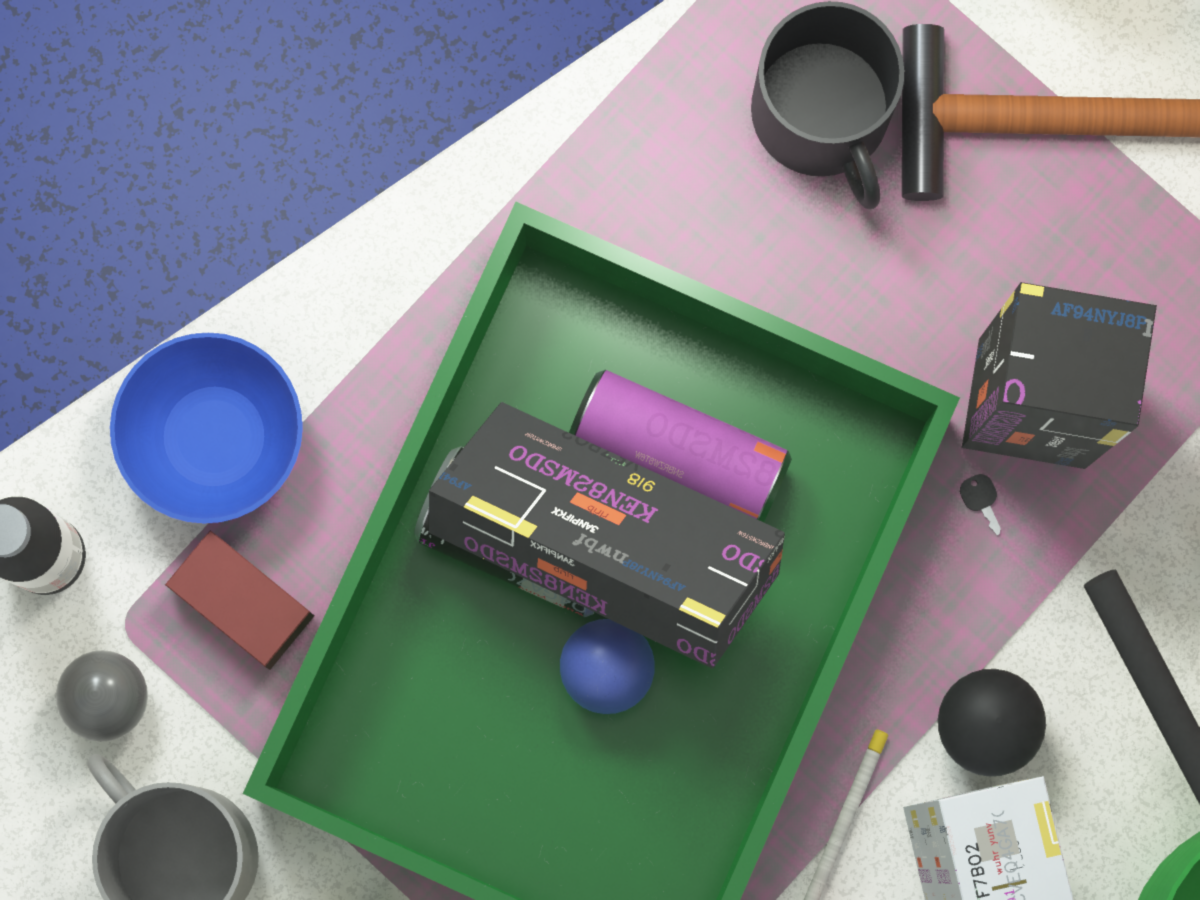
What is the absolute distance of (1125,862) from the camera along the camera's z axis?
1967mm

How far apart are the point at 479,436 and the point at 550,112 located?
239 mm

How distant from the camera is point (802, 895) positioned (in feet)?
6.444

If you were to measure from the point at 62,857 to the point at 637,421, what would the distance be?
452 mm

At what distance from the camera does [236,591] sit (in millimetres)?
1952

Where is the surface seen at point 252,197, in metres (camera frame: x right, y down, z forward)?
(-0.307, -0.223, 2.770)

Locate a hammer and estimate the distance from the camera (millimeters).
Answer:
(1008,114), 2002 millimeters

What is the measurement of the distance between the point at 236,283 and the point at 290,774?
87.5cm

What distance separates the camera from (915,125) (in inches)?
78.80

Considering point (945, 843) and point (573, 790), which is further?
point (573, 790)

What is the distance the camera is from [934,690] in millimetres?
1979

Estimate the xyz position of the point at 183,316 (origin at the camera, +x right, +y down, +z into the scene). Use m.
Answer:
(-0.366, -0.117, 2.756)

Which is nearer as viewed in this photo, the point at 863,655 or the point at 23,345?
the point at 863,655

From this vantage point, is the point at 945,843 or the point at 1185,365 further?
the point at 1185,365

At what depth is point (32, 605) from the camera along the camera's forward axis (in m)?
1.987

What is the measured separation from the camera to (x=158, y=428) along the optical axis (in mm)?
1992

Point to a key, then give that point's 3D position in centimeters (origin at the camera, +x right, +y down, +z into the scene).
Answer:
(981, 498), at (24.2, 3.1, 199.2)

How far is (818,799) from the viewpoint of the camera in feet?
6.463

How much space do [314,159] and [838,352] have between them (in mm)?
954
